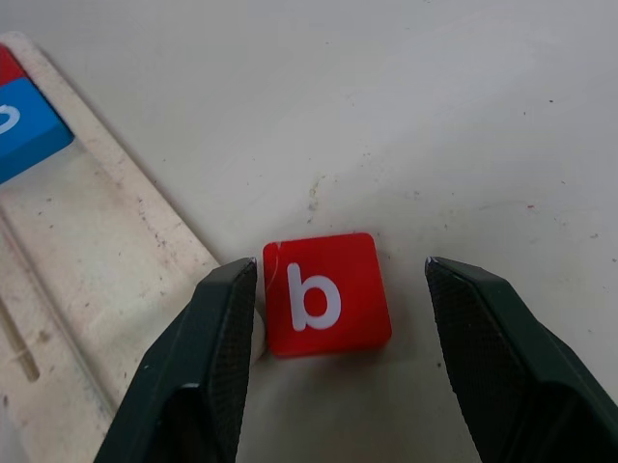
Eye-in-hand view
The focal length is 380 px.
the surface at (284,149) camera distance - 0.13 m
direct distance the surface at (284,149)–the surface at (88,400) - 0.09 m
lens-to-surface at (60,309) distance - 0.10 m
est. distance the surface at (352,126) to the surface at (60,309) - 0.11 m
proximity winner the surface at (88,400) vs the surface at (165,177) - the surface at (88,400)
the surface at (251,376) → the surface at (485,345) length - 0.06 m
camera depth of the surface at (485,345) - 0.07 m
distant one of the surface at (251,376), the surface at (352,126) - the surface at (352,126)
